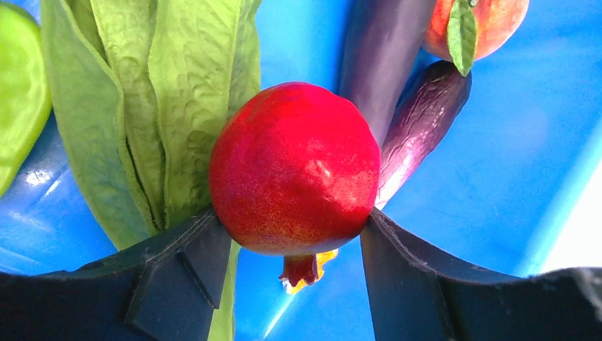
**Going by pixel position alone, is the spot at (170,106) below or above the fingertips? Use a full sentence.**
The spot at (170,106) appears above the fingertips in the camera image.

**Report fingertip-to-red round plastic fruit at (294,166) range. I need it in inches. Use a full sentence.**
The red round plastic fruit at (294,166) sits 1.8 inches from the gripper's fingertips.

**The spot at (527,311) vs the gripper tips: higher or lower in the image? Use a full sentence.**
In the image, the spot at (527,311) appears lower than the gripper tips.

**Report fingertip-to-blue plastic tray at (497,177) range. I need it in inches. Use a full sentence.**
The blue plastic tray at (497,177) sits 5.7 inches from the gripper's fingertips.

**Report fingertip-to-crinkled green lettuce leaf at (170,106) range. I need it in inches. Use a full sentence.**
The crinkled green lettuce leaf at (170,106) sits 2.8 inches from the gripper's fingertips.

